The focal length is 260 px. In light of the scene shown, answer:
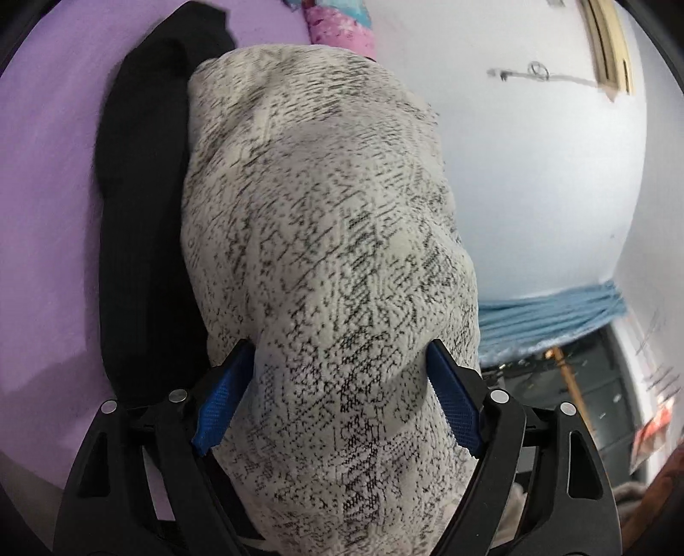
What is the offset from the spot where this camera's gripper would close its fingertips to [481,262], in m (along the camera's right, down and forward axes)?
(0.918, -0.137, 1.413)

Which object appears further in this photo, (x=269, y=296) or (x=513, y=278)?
(x=513, y=278)

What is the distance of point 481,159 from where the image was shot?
1070 millimetres

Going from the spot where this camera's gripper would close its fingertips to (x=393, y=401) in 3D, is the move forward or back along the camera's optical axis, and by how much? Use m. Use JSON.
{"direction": "back", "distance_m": 0.036}

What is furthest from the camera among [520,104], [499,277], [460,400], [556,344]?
[499,277]

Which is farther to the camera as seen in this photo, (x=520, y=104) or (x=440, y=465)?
(x=520, y=104)

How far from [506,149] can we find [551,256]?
0.861 m

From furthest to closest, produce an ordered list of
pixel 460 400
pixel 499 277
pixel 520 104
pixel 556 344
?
pixel 499 277, pixel 556 344, pixel 520 104, pixel 460 400

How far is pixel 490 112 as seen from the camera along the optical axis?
87.8cm

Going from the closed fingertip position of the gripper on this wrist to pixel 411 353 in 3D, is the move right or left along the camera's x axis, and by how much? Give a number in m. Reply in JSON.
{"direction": "right", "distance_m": 0.028}

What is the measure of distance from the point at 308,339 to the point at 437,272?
63 millimetres

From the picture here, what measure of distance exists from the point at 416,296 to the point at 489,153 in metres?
1.314

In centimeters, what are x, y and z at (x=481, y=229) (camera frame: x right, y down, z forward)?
(82.0, -28.7, 136.8)

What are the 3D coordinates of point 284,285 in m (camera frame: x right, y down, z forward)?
(-0.019, 0.002, 0.092)

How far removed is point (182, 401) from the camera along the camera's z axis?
0.218ft

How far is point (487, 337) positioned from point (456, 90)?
1.259 meters

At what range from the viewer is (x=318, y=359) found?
3.47 inches

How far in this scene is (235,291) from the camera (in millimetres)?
101

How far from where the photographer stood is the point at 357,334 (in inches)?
3.62

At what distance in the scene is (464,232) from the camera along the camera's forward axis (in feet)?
4.617

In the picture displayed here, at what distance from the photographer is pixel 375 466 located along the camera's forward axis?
90 mm

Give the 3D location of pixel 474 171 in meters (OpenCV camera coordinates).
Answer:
(0.674, -0.535, 1.125)

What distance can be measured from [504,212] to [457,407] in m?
1.538

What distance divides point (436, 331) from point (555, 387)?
168.2cm

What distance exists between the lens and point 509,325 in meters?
1.295

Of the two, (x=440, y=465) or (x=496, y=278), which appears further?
(x=496, y=278)

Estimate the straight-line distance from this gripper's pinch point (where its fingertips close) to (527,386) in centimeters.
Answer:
164.6
